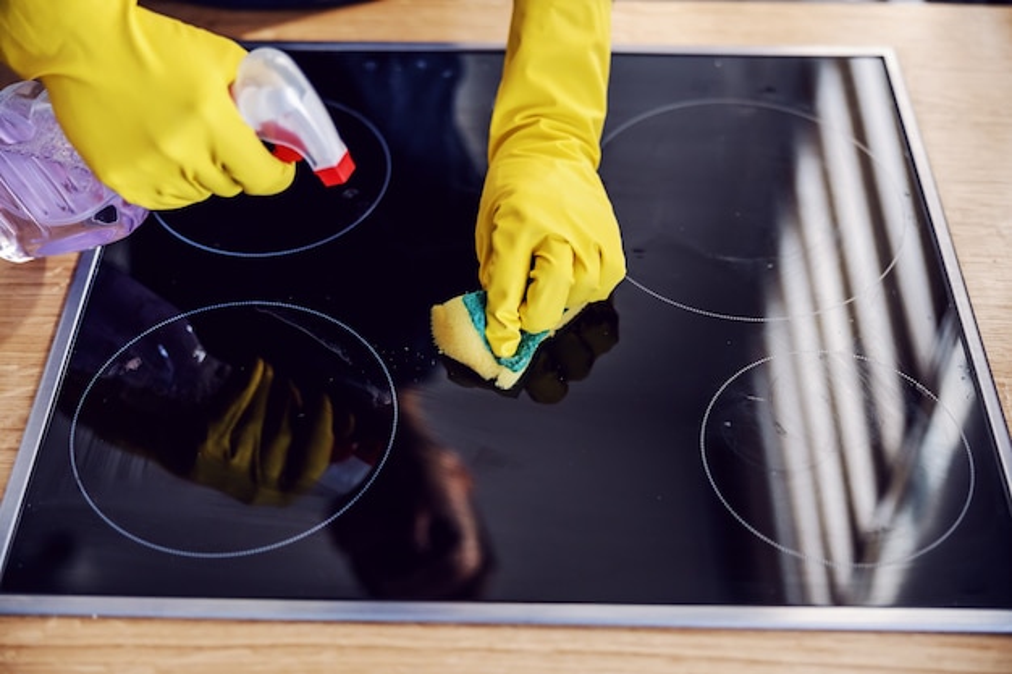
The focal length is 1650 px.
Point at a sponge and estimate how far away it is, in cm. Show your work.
Pixel: (474, 343)
Endpoints: (432, 320), (532, 358)
Span in pixels = sqrt((532 - 432)**2 + (358 - 320)**2) = 107 px
Physical span ~ 6.5 cm
Distance from the camera = focal length * physical span / span in pixels = 1650 * 6.5 / 107 = 100.2 cm
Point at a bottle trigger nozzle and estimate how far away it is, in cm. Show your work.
Pixel: (290, 115)
Endpoints: (244, 58), (345, 181)
Span in pixels = sqrt((345 - 244)**2 + (181 - 58)**2) = 159 px
Physical span ~ 9.1 cm
Distance from the camera = focal length * physical span / span in pixels = 1650 * 9.1 / 159 = 94.4 cm
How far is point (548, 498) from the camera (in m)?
0.96
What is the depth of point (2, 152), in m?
1.06
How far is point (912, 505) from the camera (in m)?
0.95
